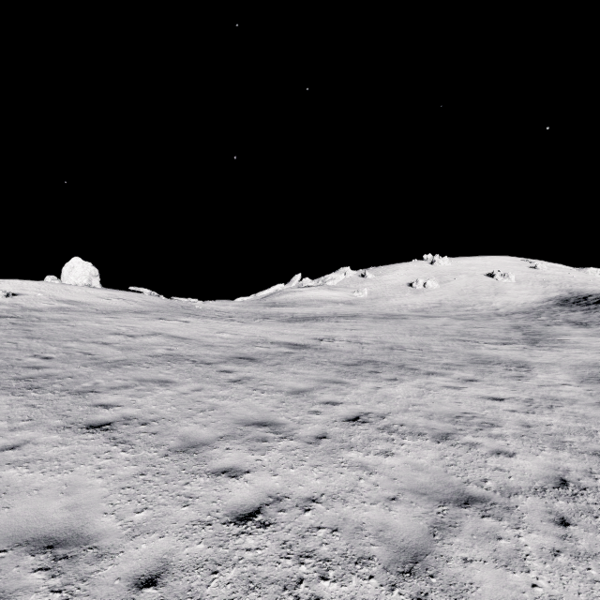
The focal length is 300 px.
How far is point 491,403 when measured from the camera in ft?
31.8

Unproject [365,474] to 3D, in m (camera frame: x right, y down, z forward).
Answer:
(1.20, 3.21, 5.51)

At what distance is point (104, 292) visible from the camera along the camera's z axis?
29000 mm

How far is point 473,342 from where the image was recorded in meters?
21.3

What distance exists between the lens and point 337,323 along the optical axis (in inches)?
1065

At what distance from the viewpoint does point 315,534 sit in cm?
406

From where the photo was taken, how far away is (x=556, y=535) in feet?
14.3

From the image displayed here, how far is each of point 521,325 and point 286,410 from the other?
118ft

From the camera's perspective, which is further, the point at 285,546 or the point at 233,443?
the point at 233,443

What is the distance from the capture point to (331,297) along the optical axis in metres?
72.5

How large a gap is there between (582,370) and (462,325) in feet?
58.4

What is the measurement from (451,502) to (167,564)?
4.29m

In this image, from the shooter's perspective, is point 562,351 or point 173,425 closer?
point 173,425

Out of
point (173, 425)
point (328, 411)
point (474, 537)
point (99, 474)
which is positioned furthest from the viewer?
point (328, 411)

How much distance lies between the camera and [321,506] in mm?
4605

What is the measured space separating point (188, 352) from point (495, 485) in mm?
11433

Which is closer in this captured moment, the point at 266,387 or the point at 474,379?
the point at 266,387

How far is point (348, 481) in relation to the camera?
5.28m

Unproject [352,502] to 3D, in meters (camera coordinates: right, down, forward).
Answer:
(0.84, 3.21, 4.77)

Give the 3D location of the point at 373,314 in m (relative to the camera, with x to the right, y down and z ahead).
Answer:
(10.21, 2.02, 41.62)

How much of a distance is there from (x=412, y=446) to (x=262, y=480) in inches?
138

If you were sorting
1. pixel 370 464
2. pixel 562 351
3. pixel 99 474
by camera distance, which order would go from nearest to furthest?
1. pixel 99 474
2. pixel 370 464
3. pixel 562 351

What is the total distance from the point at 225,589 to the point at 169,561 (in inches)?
30.6
